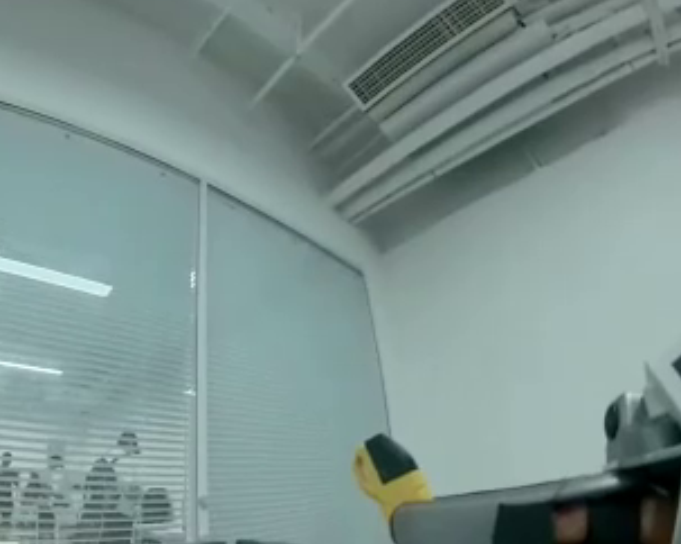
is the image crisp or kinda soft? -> It's fairly soft and low-res, with fine details blurred.
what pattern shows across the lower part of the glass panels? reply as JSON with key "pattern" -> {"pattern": "horizontal stripes"}
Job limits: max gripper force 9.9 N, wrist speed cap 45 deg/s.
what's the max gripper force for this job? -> Max gripper force is 9.9 N.
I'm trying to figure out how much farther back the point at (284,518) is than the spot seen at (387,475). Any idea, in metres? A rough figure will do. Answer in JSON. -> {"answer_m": 0.70}
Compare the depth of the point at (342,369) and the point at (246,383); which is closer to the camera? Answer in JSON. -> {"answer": "point at (246,383)"}
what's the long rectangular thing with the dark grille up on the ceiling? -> It looks like an air vent.
